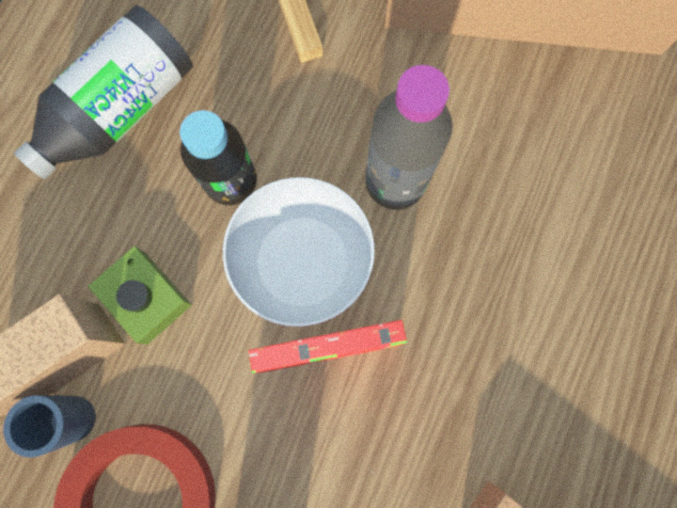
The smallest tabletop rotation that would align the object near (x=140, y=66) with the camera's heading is 43°.
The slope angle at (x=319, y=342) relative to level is 1°.
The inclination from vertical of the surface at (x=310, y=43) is 89°.
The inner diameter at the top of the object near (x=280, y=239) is 0.109 metres.
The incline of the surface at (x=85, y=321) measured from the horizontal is 90°.
